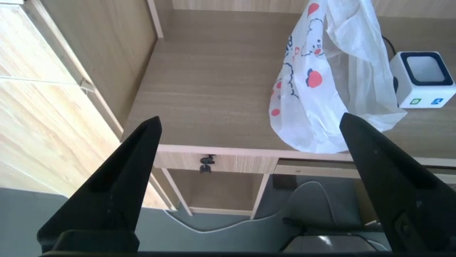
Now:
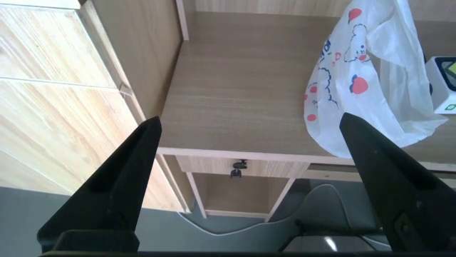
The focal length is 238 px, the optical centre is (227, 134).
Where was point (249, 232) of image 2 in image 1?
[235, 229]
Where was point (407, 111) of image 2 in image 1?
[372, 105]
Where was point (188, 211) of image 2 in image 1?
[174, 209]
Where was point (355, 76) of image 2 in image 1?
[310, 69]
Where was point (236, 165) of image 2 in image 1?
[203, 161]
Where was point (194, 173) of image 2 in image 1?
[169, 169]
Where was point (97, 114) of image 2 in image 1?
[64, 110]
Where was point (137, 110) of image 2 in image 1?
[104, 106]
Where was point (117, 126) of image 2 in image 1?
[86, 122]
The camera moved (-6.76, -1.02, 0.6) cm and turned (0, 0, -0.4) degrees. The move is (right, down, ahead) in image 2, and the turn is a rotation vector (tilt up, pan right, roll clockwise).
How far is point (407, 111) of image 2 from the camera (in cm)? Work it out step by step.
Same point in image 1: (372, 105)
Lens distortion: small
Corrected for the turn = (372, 105) rotated by (0, 0, 0.4) degrees = (372, 106)
Shift in x = 372 - 407 = -35 px
Pixels from centre = 372 - 227 = 145 px
Depth = (focal length * move right - pixels from centre * move ahead) / shift = (238 * (-6.76) - 145 * 0.6) / (-35) = (-1608.88 - 87) / (-35) = -1695.88 / (-35) = 48.5 cm
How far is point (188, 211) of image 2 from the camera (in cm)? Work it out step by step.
Same point in image 1: (174, 209)
Lens distortion: small
Corrected for the turn = (174, 209) rotated by (0, 0, 0.4) degrees = (173, 209)
Shift in x = 173 - 188 = -15 px
Pixels from centre = 173 - 227 = -54 px
Depth = (focal length * move right - pixels from centre * move ahead) / shift = (238 * (-6.76) - (-54) * 0.6) / (-15) = (-1608.88 - (-32.4)) / (-15) = -1576.48 / (-15) = 105.1 cm
